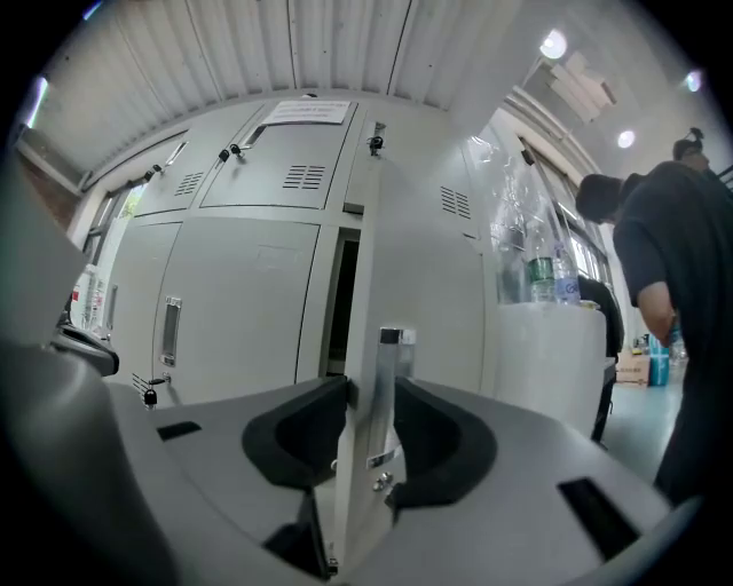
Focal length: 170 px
Could you estimate how far point <329, 298> is from the camera?
(1) 24 centimeters
(2) 63 centimeters
(3) 102 centimeters
(4) 39 centimeters
=> 1
Estimate how far from the lens point <442, 152> is.
(1) 16 centimeters
(2) 33 centimeters
=> 2
Identify the one closer to the camera: point <336, 202> or point <496, 230>.
(1) point <496, 230>
(2) point <336, 202>
=> 2
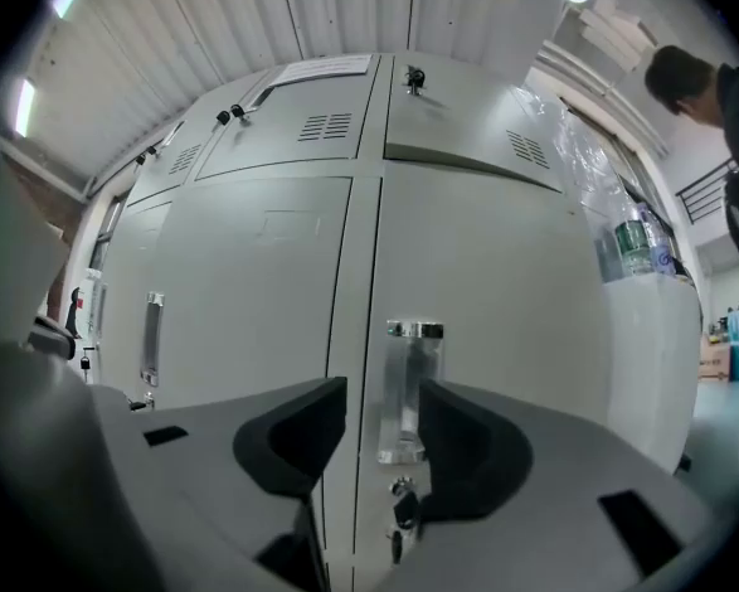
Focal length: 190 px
Could you estimate how far the upright metal handle at <409, 393> is from the camera?
(1) 14 centimeters
(2) 40 centimeters
(3) 24 centimeters
(4) 68 centimeters
=> 1
Estimate how far from the lens point <477, 320> is.
(1) 8 centimeters
(2) 4 centimeters
(3) 14 centimeters
(4) 2 centimeters
=> 3
Identify the one closer to the camera: point <316, 126> or point <208, 252>.
(1) point <208, 252>
(2) point <316, 126>
=> 1
